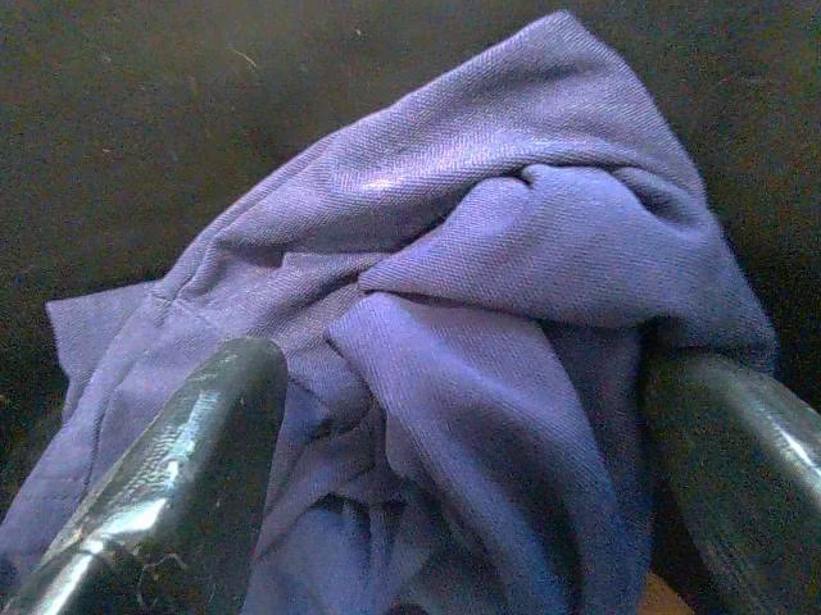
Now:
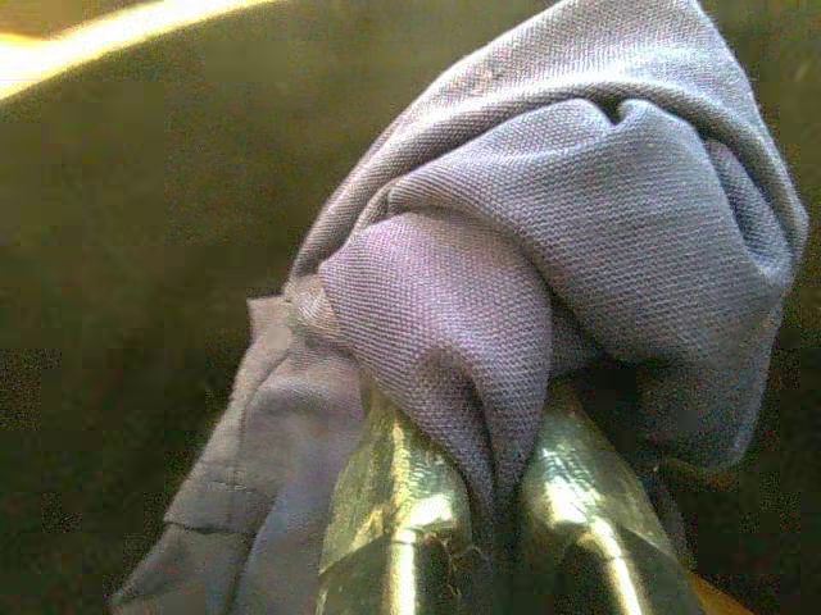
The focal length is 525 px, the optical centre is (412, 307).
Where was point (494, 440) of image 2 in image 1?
on the gripper
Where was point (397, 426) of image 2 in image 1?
moved
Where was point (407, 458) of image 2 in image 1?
moved
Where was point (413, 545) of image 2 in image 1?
moved
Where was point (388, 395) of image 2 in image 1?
moved
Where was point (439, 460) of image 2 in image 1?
moved
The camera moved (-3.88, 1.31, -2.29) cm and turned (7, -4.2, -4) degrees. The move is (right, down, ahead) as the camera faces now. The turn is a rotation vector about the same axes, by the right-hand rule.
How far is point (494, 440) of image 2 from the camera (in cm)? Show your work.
In image 1: it moves with the camera, so can't triangulate
Depth by eye ≈ 6.2 cm
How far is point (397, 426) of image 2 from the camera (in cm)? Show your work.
In image 1: it moved, so can't triangulate
Depth by eye ≈ 6.6 cm
